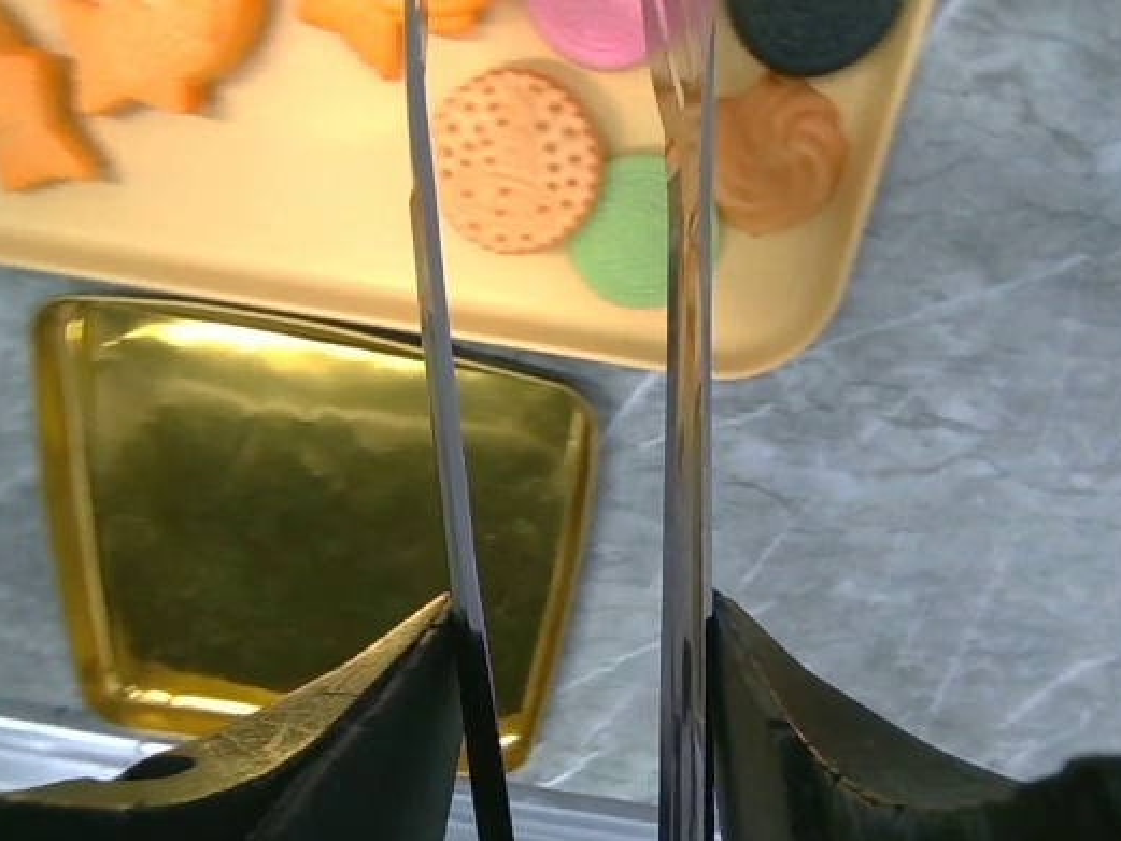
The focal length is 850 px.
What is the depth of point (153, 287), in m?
0.246
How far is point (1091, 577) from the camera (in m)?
0.321
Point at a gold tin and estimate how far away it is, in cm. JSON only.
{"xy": [242, 495], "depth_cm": 29.2}
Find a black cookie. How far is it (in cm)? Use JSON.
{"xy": [797, 37], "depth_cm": 21.6}
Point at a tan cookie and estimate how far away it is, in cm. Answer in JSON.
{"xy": [519, 151], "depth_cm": 22.6}
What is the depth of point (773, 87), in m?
0.227
